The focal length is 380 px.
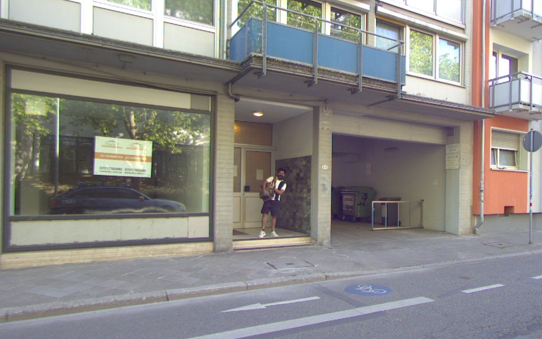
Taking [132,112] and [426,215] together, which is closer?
[132,112]

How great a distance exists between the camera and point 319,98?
31.3ft

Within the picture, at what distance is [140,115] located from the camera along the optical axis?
30.3ft

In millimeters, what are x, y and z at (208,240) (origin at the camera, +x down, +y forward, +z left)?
(1472, 8387, 1327)

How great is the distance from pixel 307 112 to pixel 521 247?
662cm

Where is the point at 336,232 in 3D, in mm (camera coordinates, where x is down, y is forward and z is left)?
(1760, 10865, -1917)

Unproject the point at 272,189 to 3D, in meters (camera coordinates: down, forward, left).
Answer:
(0.48, 9.30, -0.05)

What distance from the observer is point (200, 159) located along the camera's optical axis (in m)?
8.96

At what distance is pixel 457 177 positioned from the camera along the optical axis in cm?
1155

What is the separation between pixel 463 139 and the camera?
11717 millimetres

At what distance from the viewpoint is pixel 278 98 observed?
912cm

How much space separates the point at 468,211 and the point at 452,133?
8.18ft

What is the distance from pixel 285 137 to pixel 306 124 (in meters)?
1.18

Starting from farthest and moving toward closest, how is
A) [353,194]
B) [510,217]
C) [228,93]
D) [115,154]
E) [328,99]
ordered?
[353,194] → [510,217] → [328,99] → [228,93] → [115,154]

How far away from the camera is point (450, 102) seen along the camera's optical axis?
33.3ft

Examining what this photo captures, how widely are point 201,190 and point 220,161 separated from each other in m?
0.97

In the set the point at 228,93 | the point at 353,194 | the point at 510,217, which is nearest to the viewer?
the point at 228,93

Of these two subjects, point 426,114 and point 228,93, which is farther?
point 426,114

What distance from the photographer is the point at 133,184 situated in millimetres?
21028

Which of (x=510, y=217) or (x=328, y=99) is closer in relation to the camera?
(x=328, y=99)

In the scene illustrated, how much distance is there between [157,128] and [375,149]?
8.67 meters

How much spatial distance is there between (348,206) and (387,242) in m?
5.67

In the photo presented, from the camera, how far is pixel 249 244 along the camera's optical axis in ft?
29.3
